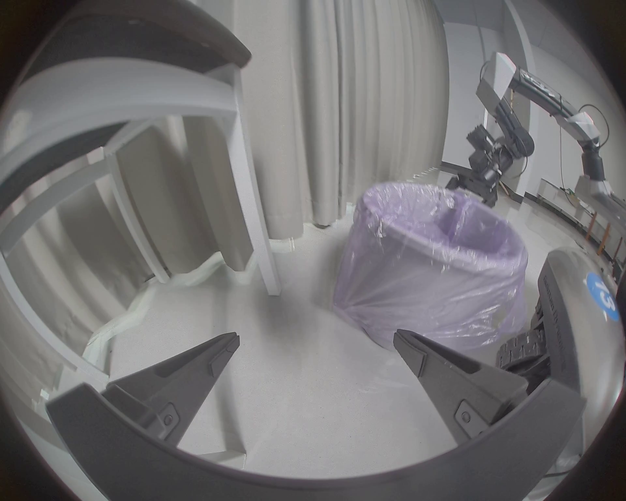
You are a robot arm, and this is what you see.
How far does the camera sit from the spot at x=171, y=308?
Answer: 13.6 in
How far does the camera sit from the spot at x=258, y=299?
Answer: 14.8 in
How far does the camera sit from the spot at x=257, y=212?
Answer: 10.1 in
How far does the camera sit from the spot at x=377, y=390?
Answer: 8.4 in
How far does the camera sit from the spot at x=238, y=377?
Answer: 9.2 in
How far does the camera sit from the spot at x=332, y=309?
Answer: 13.7 in
